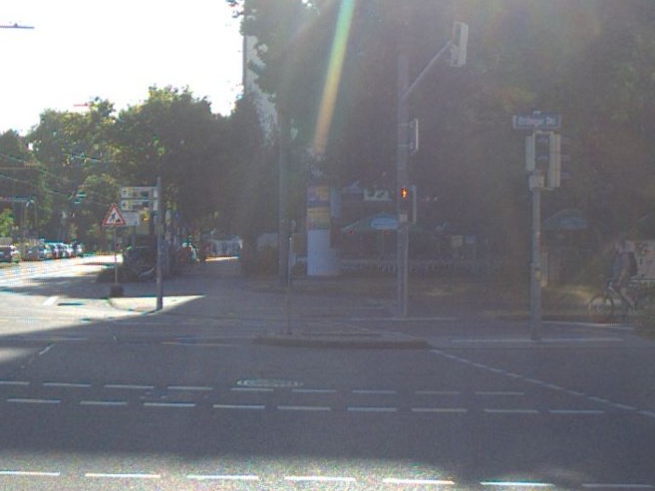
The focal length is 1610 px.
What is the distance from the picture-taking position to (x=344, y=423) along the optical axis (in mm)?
14821

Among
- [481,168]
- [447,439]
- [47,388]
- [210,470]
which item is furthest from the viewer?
[481,168]

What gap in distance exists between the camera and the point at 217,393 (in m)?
17.5

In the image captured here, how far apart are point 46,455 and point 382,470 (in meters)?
2.54

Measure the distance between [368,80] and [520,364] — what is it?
25170mm

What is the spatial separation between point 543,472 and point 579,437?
7.29 ft

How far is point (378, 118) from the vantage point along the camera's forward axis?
48596 mm

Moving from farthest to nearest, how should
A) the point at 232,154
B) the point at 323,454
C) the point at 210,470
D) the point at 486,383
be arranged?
the point at 232,154
the point at 486,383
the point at 323,454
the point at 210,470

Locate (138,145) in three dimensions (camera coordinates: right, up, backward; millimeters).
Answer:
(-9011, 4513, -76315)

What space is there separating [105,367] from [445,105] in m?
25.9

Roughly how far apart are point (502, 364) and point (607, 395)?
394 cm

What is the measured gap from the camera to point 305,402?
54.6 ft

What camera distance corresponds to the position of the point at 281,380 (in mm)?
19142

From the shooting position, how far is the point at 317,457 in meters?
12.5

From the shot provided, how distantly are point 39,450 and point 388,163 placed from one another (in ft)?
112

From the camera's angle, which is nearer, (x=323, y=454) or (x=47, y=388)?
(x=323, y=454)

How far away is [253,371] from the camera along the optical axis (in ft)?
65.7

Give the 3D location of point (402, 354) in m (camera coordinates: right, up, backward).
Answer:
(1.06, -1.48, -23.04)

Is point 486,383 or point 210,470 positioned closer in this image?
point 210,470

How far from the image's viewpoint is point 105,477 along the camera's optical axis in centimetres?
1109

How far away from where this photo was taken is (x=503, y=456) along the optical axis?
12.7 meters

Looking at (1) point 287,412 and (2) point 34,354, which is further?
(2) point 34,354

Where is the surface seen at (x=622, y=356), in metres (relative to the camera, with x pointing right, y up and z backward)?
(4.15, -1.48, -22.76)
